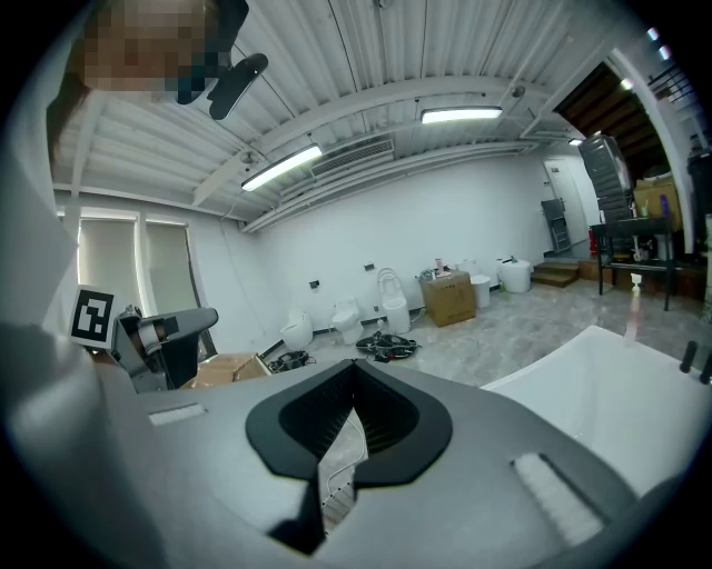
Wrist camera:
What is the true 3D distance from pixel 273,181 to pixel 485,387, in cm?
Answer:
331.5 centimeters
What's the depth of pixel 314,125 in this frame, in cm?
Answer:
135.6 centimeters
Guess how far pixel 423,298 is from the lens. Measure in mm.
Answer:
2818 millimeters
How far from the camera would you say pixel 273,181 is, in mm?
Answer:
2380 millimeters
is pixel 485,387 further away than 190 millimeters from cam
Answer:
Yes
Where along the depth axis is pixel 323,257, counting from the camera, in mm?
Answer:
3114 millimeters
